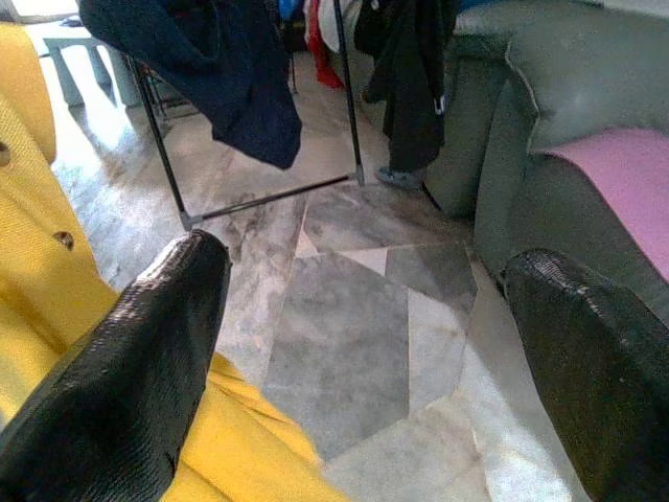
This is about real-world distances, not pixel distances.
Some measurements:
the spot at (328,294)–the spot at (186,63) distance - 644 mm
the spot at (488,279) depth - 1078 mm
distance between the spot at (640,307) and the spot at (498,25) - 918 mm
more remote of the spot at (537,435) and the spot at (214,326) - The spot at (537,435)
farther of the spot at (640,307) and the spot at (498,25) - The spot at (498,25)
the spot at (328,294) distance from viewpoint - 1052 mm
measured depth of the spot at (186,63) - 542 mm
